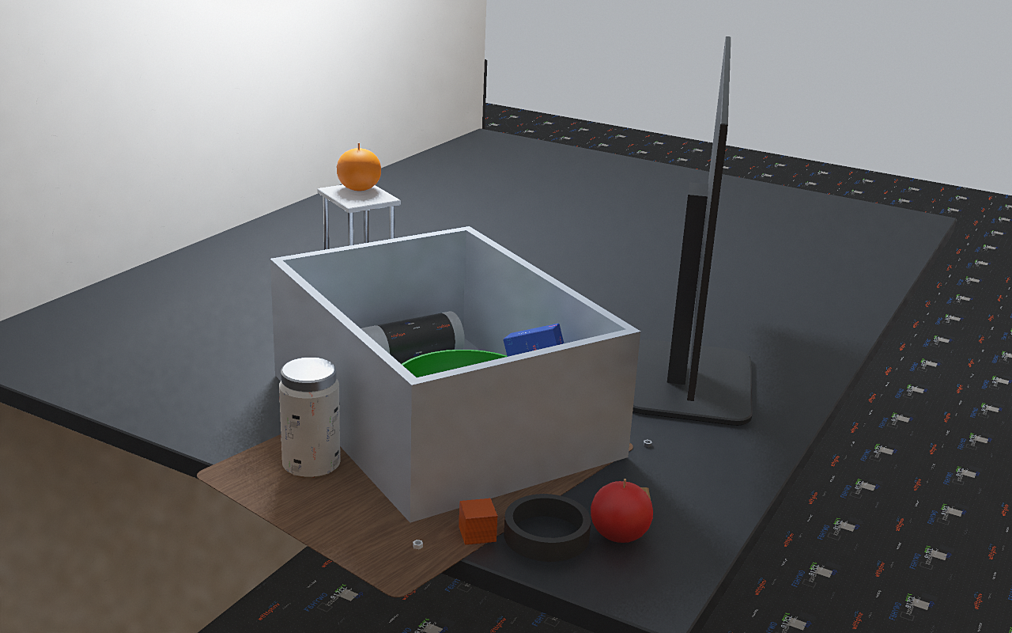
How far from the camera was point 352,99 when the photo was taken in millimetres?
2331

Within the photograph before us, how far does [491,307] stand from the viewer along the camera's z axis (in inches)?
63.61

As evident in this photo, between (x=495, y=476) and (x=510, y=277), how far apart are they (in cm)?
34.1

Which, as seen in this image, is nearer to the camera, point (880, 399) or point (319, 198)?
point (319, 198)

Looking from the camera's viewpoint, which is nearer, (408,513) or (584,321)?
(408,513)

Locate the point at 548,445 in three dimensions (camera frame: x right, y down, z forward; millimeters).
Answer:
(49, 150, 1335)

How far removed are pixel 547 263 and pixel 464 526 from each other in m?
0.845

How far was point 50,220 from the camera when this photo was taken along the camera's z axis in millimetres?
1732

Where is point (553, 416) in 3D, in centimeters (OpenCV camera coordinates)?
(5.5, 11.5, 132.2)

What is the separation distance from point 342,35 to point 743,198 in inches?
34.62

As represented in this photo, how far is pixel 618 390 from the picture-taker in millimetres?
1362

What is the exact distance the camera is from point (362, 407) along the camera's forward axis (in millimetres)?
1324

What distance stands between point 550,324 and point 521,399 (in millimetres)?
223

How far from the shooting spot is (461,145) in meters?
2.673

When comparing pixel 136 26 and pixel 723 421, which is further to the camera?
pixel 136 26

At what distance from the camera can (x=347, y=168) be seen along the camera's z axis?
1.688m

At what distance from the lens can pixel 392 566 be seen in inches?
46.97

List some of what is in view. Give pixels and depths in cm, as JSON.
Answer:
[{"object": "jar", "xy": [310, 417], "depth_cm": 130.0}, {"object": "monitor", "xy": [716, 364], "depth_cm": 164.4}]
